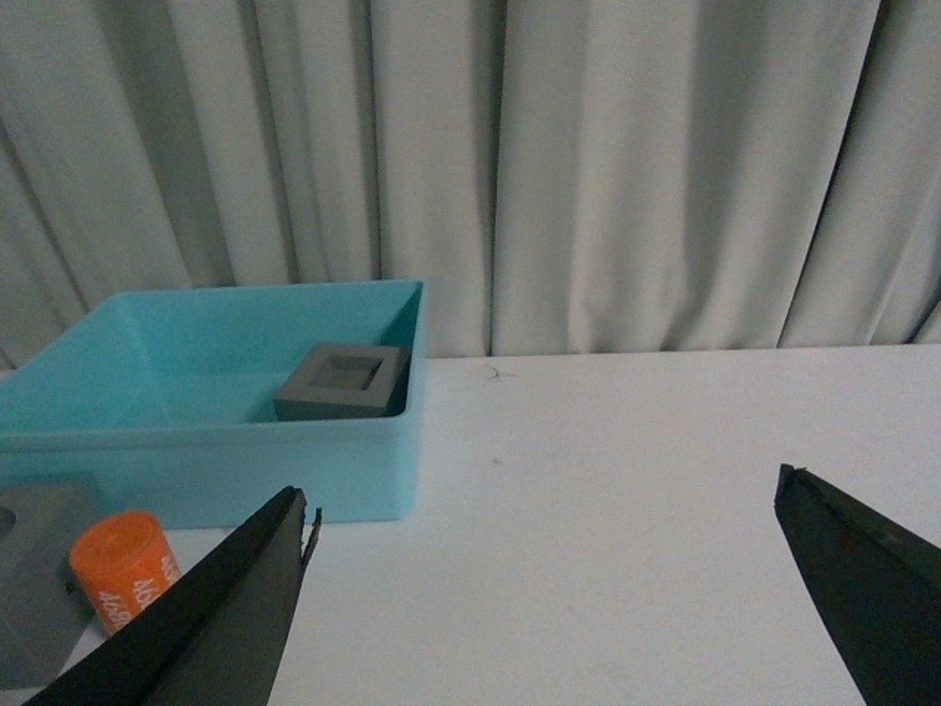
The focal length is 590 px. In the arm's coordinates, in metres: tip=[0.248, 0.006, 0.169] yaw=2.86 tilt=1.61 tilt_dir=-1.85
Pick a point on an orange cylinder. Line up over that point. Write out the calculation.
Orange cylinder: pixel (122, 559)
Going straight down, the gripper lands: below the image
Gap right in the image ≈ -0.209 m
Gap up in the image ≈ 0.155 m
Image right, in the arm's axes = (cos(yaw), sin(yaw)) = (cos(2.86), sin(2.86)) = (-0.961, 0.278)
Image up, in the arm's axes = (-sin(yaw), cos(yaw)) = (-0.278, -0.961)
Move = gap right × image right + gap up × image up = -0.209 × (-0.961, 0.278) + 0.155 × (-0.278, -0.961) = (0.158, -0.207) m
Goal = tip + move = (0.248, 0.006) + (0.158, -0.207) = (0.406, -0.201) m
Distance to move = √(0.158² + (-0.207)²) = 0.260 m
Lined up before moving (within 0.02 m)? 0.260 ≥ 0.02, so no
